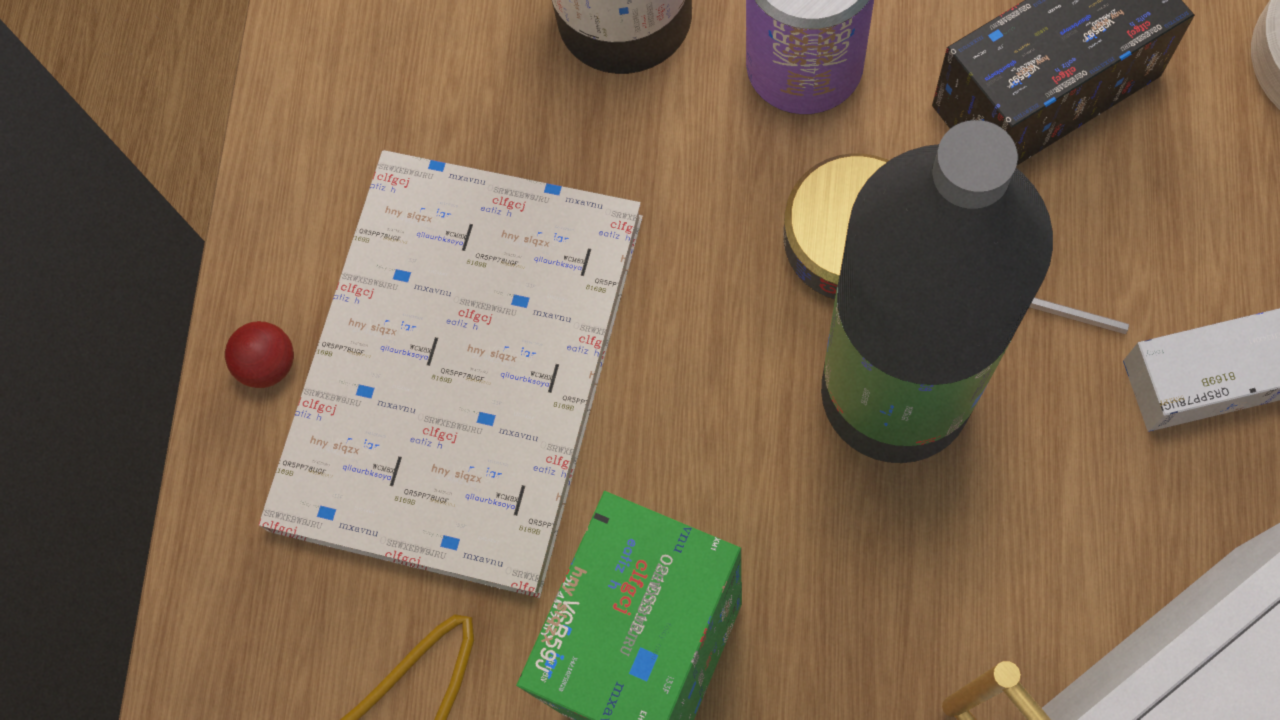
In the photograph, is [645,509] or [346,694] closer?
[645,509]

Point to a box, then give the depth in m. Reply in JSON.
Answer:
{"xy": [1057, 65], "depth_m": 0.825}

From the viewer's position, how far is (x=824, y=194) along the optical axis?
0.851 m

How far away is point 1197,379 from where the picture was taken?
0.801 m

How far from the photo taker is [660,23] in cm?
88.2

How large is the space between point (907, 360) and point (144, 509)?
103.5cm

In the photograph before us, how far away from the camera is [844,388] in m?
0.762

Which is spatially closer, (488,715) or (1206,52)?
(488,715)

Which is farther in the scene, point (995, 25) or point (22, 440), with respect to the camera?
point (22, 440)

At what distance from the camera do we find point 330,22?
951 millimetres

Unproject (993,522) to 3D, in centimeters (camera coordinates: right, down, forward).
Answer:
(20.0, 9.2, 82.0)

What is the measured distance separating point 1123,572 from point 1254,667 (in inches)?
8.80

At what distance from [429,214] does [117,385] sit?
64.8 cm

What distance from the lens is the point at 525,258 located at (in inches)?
34.15

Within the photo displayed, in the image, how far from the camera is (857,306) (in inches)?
25.64

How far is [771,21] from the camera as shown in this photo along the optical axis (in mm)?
814

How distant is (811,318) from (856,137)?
0.123 meters

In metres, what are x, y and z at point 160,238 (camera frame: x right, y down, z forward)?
(-0.489, -0.124, 1.477)
